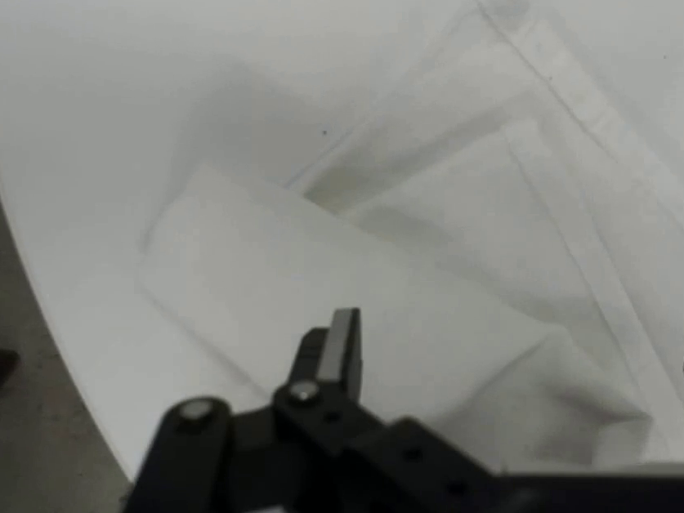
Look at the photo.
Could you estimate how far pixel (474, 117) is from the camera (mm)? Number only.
200
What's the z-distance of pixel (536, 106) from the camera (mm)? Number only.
200
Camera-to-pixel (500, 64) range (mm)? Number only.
195
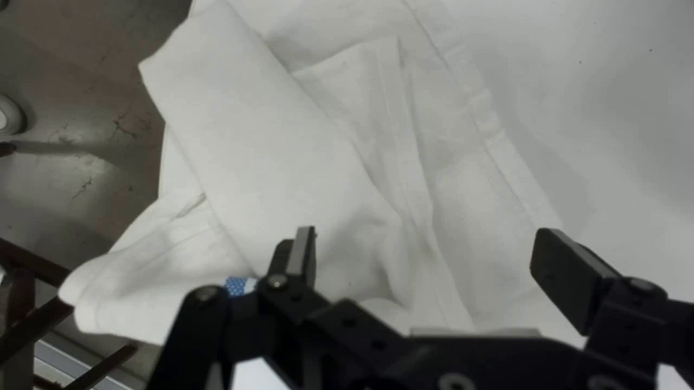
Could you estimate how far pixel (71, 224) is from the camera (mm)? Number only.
1205
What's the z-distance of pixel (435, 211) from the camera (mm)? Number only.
213
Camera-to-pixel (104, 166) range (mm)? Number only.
1142
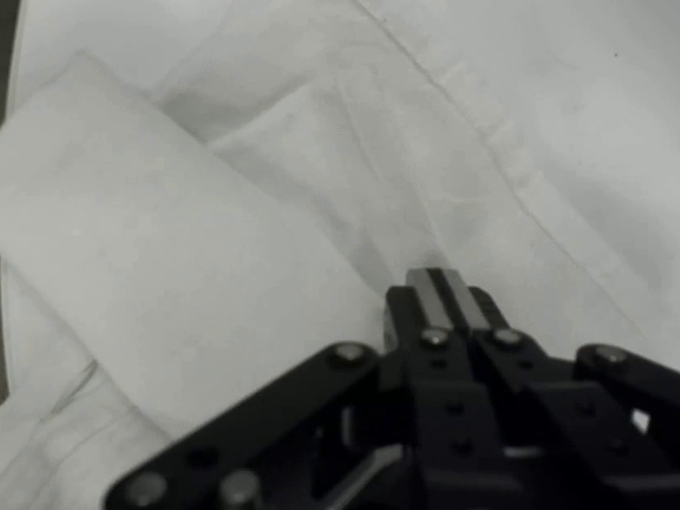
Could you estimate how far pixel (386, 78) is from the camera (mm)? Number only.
188
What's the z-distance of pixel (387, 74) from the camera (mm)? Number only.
188
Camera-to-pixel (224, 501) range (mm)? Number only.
86
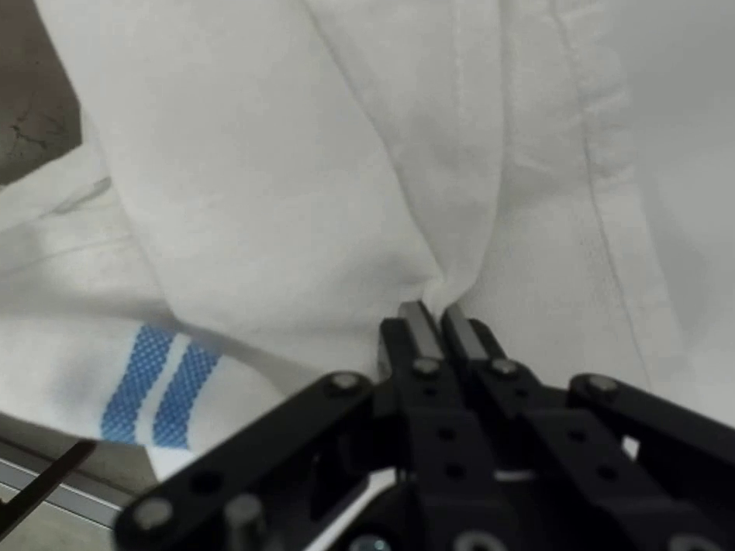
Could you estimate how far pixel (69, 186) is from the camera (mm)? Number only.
171
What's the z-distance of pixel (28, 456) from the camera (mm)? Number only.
1283
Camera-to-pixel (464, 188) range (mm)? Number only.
170
